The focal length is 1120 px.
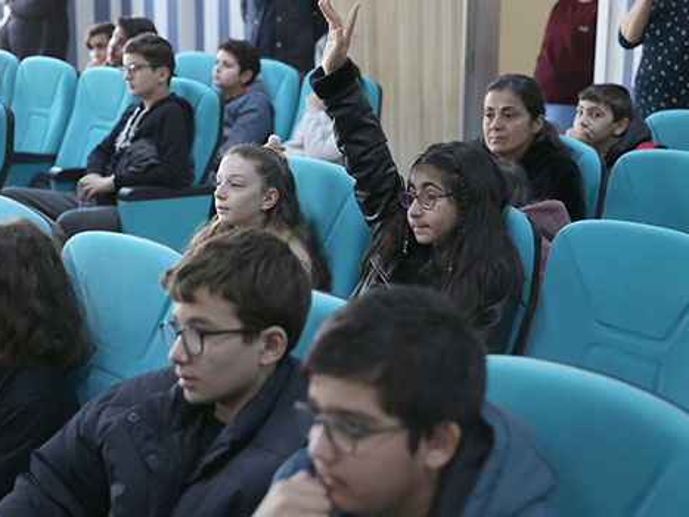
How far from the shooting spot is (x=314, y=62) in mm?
6455

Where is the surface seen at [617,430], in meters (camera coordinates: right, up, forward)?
(0.33, -0.21, 1.33)

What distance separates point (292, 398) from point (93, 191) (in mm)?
2950

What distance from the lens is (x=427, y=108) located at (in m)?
6.17

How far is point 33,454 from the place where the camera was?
5.74ft

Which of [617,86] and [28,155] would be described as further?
[28,155]

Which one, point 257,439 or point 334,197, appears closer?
point 257,439

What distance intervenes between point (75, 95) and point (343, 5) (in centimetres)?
176

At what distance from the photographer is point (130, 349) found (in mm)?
2017

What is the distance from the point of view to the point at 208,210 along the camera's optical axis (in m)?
4.41

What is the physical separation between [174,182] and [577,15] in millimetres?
2499

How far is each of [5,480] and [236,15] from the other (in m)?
5.95

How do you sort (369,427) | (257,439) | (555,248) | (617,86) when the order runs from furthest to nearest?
(617,86) > (555,248) > (257,439) > (369,427)

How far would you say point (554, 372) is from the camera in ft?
4.63

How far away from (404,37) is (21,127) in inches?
83.1

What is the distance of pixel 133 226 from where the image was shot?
4160 mm

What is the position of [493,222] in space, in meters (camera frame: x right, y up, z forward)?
(0.33, 0.08, 2.48)

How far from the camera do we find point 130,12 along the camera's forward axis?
8226 millimetres

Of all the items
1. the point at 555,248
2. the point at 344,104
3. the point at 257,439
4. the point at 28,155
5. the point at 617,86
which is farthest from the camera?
the point at 28,155

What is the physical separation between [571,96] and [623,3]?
534 millimetres

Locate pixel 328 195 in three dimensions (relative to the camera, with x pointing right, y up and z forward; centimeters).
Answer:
(-4, 17, 299)

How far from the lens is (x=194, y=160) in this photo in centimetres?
452

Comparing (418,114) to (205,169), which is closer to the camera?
(205,169)
